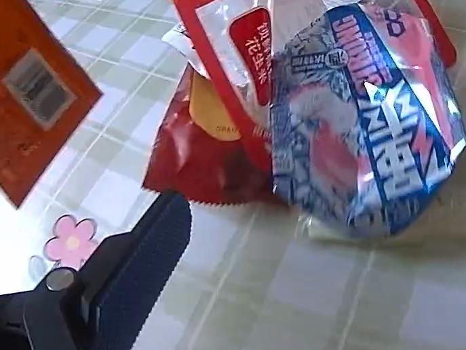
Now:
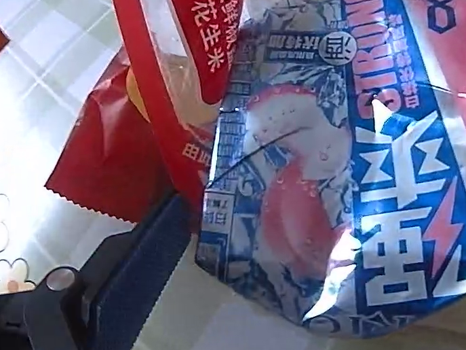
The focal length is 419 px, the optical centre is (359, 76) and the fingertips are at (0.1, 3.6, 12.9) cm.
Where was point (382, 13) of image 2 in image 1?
[360, 33]
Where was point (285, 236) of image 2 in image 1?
[327, 168]
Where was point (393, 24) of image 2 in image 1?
[368, 38]
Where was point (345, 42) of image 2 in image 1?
[340, 54]
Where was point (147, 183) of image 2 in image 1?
[218, 176]
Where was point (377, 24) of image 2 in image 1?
[358, 40]
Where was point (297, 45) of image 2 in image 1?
[311, 61]
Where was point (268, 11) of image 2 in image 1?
[287, 45]
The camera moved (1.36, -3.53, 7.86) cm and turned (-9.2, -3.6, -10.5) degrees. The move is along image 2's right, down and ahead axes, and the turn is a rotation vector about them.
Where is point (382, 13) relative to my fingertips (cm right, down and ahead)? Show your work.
Same point in image 1: (360, 33)
Lens distortion: small
With the camera's turn undone = (360, 33) rotated by (9.2, 3.6, 10.5) degrees = (401, -33)
Parallax in y = -33 - 13 = -46 px
Pixels from centre = -33 - 76 = -109 px
Depth = (focal length · move down - pixels from centre · move ahead) / parallax = (419 · (-3.53) - (-109) · 7.86) / (-46) = (-1479.07 - (-856.74)) / (-46) = -622.33 / (-46) = 13.5 cm
Right of the camera = (x - centre x) · depth / focal length = (382 - 359) · 13.5 / 419 = 0.7 cm
Down from the camera = (y - centre y) · depth / focal length = (13 - 76) · 13.5 / 419 = -2.0 cm
Offset = (right, down, depth) - fingertips = (0.7, -2.0, 13.5) - (0.1, 3.6, 12.9) = (0.6, -5.6, 0.6) cm
Would the fingertips close on that exact spot? no
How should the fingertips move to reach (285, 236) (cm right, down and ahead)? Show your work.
Same point in image 1: (327, 168)
Lens distortion: noticeable, but triangulation still works here
With the camera's turn undone = (327, 168) rotated by (9.2, 3.6, 10.5) degrees = (344, 95)
Parallax in y = 95 - 236 = -141 px
Pixels from centre = 95 - 76 = 19 px
Depth = (focal length · move down - pixels from centre · move ahead) / parallax = (419 · (-3.53) - 19 · 7.86) / (-141) = (-1479.07 - 149.34) / (-141) = -1628.41 / (-141) = 11.5 cm
Right of the camera ≈ -2.2 cm
Down from the camera ≈ 4.7 cm
Offset = (right, down, depth) - fingertips = (-2.2, 4.7, 11.5) - (0.1, 3.6, 12.9) = (-2.3, 1.1, -1.4) cm
Would the fingertips close on that exact spot? maybe
